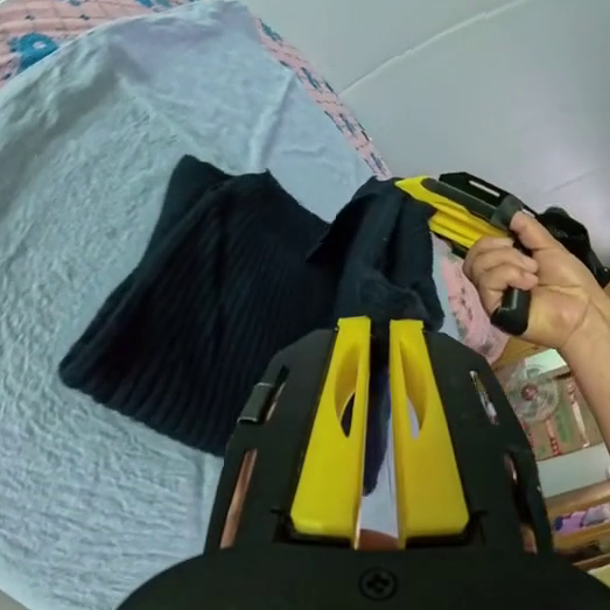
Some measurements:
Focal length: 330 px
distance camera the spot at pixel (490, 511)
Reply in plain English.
Measured from the camera, the spot at pixel (490, 511) is 53 millimeters away.
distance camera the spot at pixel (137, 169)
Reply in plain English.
Measured from the camera, the spot at pixel (137, 169) is 286 millimeters away.
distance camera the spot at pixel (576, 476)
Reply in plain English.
Measured from the camera, the spot at pixel (576, 476) is 2160 millimeters away.
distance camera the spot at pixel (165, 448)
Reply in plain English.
Measured from the camera, the spot at pixel (165, 448) is 213 millimeters away.
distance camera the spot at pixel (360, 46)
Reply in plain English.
Measured from the camera, the spot at pixel (360, 46) is 869 millimeters away.
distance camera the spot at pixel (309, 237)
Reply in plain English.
Measured from the camera, the spot at pixel (309, 237) is 449 millimeters away.
